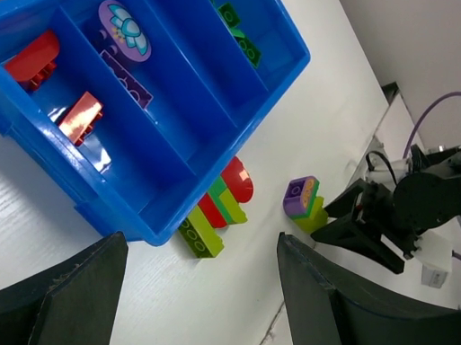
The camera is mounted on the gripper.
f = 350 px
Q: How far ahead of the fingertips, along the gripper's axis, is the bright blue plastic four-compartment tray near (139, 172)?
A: Roughly 17.3 centimeters ahead of the tips.
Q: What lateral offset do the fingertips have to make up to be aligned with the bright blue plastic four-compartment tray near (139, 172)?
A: Roughly 7.1 centimeters to the left.
